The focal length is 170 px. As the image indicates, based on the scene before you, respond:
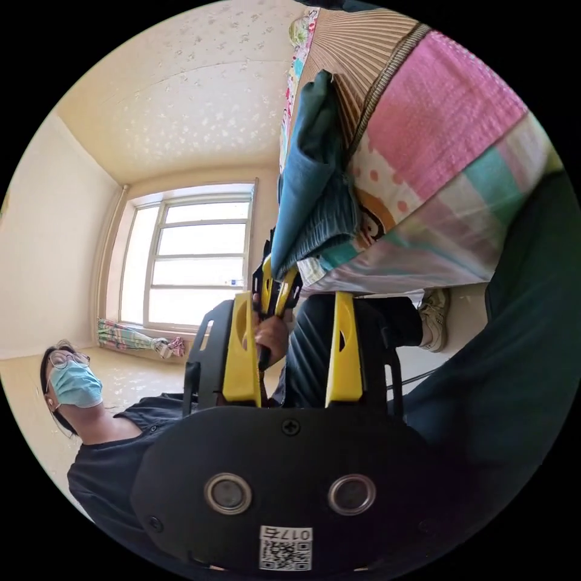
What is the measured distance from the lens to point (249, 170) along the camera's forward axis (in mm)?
1661

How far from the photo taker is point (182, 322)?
1658mm

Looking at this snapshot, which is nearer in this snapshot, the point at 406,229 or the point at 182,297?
the point at 406,229

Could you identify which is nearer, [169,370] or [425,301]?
[425,301]

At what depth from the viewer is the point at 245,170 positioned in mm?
1659

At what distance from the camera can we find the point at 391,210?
10.3 cm

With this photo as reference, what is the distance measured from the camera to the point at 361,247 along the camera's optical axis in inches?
6.64

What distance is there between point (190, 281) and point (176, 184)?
1295 mm

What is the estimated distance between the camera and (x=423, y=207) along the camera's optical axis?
3.18 inches

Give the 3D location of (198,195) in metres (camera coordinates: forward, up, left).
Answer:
(1.768, 1.290, 1.138)

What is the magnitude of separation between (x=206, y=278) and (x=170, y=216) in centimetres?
107.0

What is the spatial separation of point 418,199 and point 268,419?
13.8cm

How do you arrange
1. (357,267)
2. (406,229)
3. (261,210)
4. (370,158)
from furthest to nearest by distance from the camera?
(261,210) > (357,267) > (406,229) > (370,158)

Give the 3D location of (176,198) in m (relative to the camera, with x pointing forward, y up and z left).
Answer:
(1.738, 1.288, 1.474)

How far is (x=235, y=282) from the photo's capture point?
164.2 cm

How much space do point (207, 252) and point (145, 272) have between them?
90.0 centimetres

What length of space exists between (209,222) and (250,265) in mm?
849

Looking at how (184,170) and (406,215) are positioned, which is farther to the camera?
(184,170)

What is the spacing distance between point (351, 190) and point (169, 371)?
67.95 inches

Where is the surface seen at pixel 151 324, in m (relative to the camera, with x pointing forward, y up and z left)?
(1.600, -0.329, 1.600)

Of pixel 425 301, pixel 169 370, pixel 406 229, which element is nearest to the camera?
pixel 406 229

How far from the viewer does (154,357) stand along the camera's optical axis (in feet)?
4.560

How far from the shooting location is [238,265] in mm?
1760
